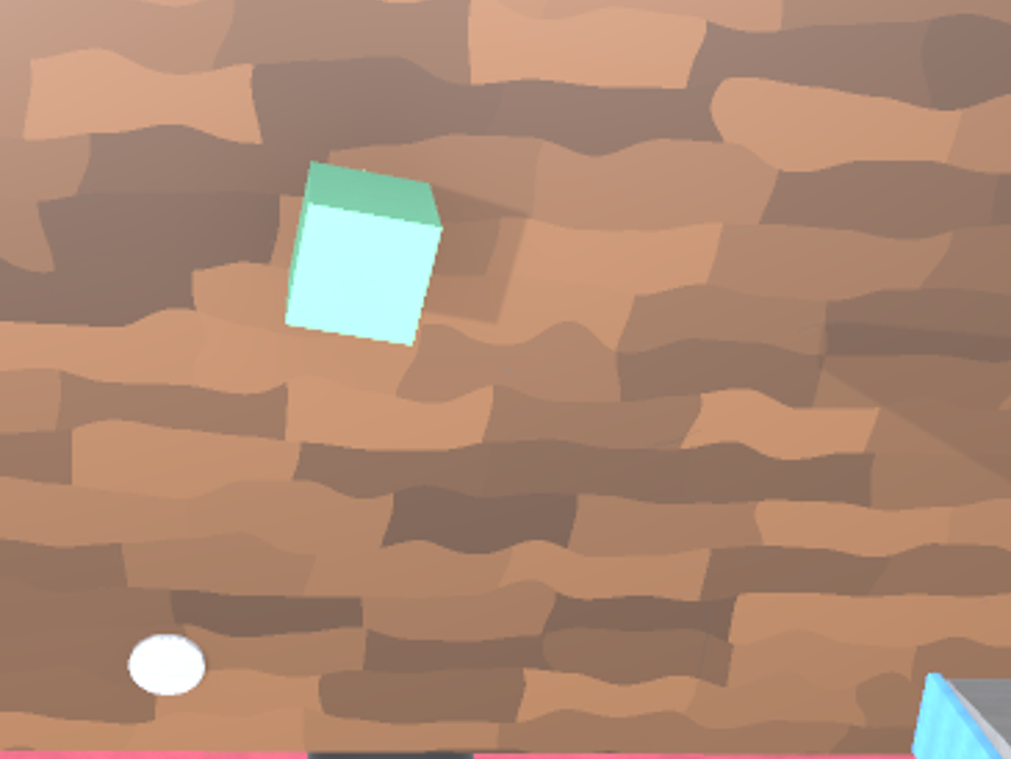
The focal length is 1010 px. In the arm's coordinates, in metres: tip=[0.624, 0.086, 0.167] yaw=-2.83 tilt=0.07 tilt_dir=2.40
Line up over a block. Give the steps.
Block: at (361, 253)
Going straight down, the gripper lands at: (339, 116)
Gap right in the image ≈ 0.005 m
Gap up in the image ≈ -0.025 m
Image right, in the arm's axes = (cos(yaw), sin(yaw)) = (cos(-2.83), sin(-2.83)) = (-0.952, -0.307)
Image up, in the arm's axes = (-sin(yaw), cos(yaw)) = (0.307, -0.952)
Move = gap right × image right + gap up × image up = 0.005 × (-0.952, -0.307) + (-0.025) × (0.307, -0.952) = (-0.012, 0.022) m
New position = tip + move = (0.624, 0.086) + (-0.012, 0.022) = (0.612, 0.108) m
Length of the move = √((-0.012)² + 0.022²) = 0.025 m
Lined up already (within 0.02 m)? 0.025 ≥ 0.02, so no
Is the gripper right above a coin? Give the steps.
Coin: at (167, 663)
Going straight down, the gripper lands at: (339, 116)
Gap right in the image ≈ -0.059 m
Gap up in the image ≈ -0.176 m
Image right, in the arm's axes = (cos(yaw), sin(yaw)) = (cos(-2.83), sin(-2.83)) = (-0.952, -0.307)
Image up, in the arm's axes = (-sin(yaw), cos(yaw)) = (0.307, -0.952)
Move = gap right × image right + gap up × image up = -0.059 × (-0.952, -0.307) + (-0.176) × (0.307, -0.952) = (0.002, 0.186) m
New position = tip + move = (0.624, 0.086) + (0.002, 0.186) = (0.626, 0.272) m
Length of the move = √(0.002² + 0.186²) = 0.186 m
Lined up (within 0.02 m)? 0.186 ≥ 0.02, so no
